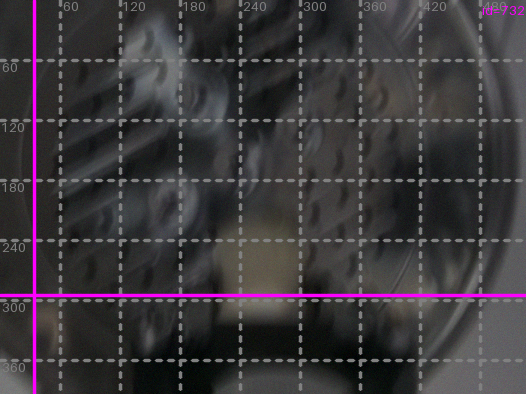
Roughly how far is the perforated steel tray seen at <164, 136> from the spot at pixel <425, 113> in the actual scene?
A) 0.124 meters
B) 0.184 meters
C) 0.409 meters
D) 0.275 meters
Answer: B
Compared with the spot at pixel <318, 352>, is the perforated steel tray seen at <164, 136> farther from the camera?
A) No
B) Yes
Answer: B
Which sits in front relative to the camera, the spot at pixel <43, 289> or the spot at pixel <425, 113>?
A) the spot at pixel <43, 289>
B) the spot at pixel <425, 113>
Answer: A
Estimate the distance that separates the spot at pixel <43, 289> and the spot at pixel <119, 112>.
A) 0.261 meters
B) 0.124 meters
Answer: B
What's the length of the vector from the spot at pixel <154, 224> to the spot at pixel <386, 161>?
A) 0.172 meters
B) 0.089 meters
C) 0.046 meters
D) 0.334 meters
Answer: A
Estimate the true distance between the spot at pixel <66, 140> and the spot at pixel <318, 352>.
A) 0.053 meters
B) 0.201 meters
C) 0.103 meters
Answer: B
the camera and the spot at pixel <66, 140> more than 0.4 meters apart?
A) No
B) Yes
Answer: A
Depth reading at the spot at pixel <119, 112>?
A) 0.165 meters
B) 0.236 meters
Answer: B
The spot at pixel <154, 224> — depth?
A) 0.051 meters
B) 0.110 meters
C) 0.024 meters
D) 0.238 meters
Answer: D
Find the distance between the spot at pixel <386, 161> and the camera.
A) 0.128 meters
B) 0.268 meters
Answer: B
